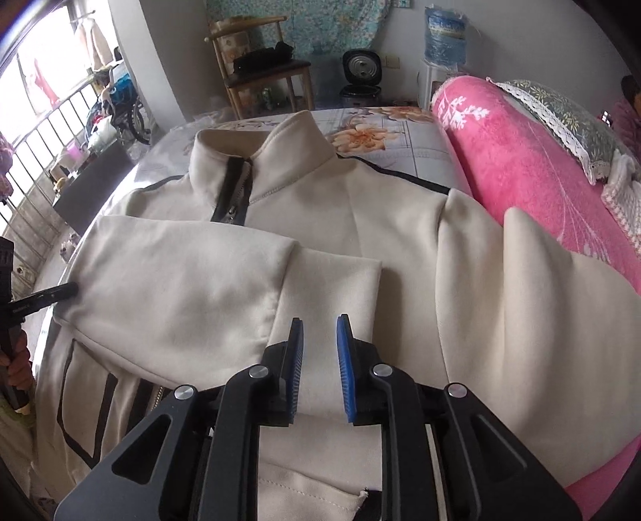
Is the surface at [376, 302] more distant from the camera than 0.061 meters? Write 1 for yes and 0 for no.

1

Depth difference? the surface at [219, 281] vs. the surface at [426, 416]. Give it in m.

0.108 meters

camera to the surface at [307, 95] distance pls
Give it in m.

0.938 meters

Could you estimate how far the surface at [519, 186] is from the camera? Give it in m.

0.165 meters

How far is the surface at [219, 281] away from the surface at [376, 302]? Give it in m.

0.110 meters

